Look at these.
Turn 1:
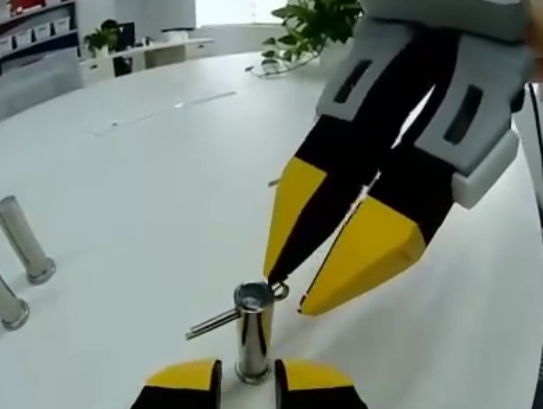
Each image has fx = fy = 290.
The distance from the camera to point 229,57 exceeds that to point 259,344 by 1014 mm.
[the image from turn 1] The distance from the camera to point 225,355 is 135 mm.
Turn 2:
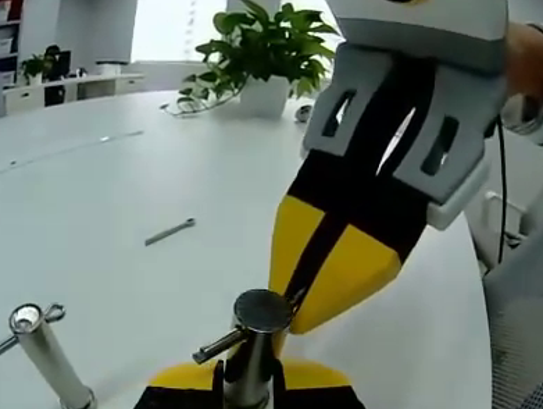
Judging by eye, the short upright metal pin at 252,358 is 92 mm from the camera.
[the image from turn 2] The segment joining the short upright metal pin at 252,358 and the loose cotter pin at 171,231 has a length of 161 mm.
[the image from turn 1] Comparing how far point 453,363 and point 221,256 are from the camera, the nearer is point 453,363.
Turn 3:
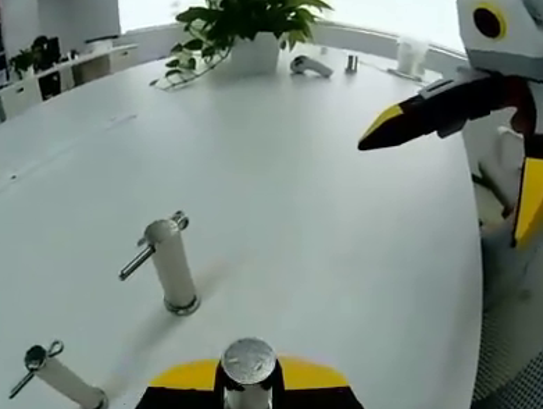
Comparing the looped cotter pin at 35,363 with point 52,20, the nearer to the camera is the looped cotter pin at 35,363.
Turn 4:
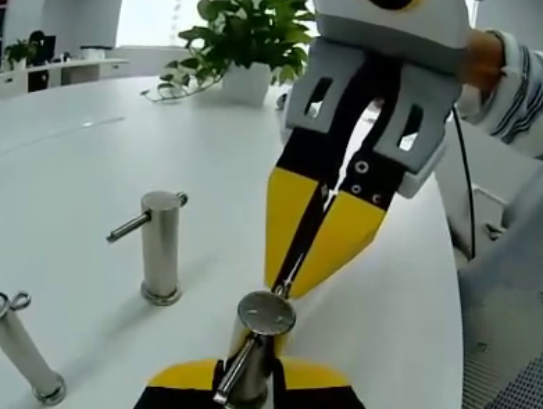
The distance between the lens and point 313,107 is 136 mm.
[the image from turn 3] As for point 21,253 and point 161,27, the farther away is point 161,27.
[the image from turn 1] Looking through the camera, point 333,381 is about 82 mm away.
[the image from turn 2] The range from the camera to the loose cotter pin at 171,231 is 230 mm.
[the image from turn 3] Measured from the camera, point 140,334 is 162 mm away.
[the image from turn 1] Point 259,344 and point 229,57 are 1226 mm apart.
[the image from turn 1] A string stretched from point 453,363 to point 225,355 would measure 133 mm.
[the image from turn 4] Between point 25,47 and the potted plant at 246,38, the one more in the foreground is the potted plant at 246,38.
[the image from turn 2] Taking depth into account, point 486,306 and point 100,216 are 389 mm apart.
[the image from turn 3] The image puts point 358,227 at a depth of 260 mm.
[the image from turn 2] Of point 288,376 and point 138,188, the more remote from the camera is point 138,188.
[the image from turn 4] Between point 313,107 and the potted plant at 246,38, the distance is 674 mm.
